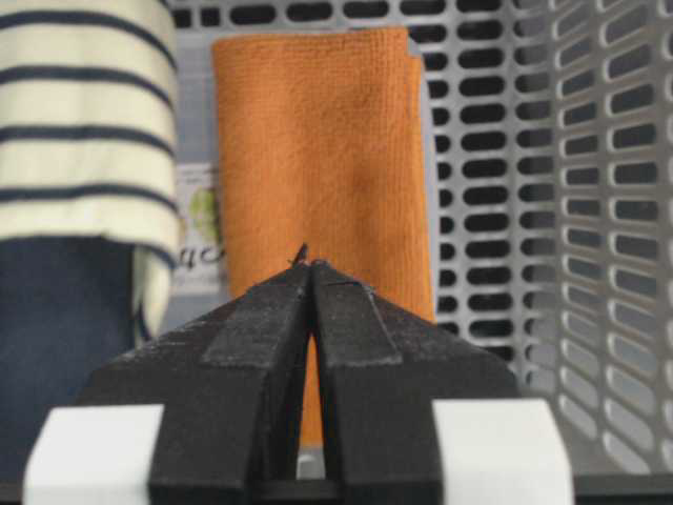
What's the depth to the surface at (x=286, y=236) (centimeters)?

25.0 cm from the camera.

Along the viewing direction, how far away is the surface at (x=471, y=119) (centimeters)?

The surface at (x=471, y=119) sits about 29.5 cm away.

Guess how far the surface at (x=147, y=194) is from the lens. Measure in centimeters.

The surface at (x=147, y=194) sits about 21.7 cm away.

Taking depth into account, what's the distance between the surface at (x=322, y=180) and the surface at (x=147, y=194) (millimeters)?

My estimate is 67 mm.

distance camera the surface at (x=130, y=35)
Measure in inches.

The surface at (x=130, y=35) sits about 8.8 in away.

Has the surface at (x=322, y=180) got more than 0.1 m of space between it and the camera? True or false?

True

